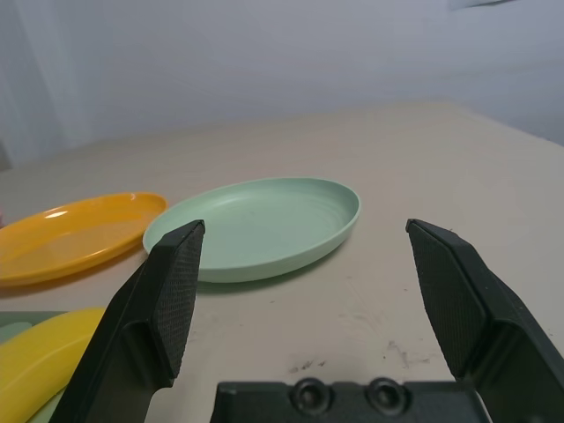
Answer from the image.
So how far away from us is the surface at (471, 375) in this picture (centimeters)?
8.4 cm
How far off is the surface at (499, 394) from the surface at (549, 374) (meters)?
0.016 m
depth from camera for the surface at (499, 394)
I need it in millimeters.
79 mm
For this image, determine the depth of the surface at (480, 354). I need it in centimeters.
8.1 cm
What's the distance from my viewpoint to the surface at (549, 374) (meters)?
0.067 m
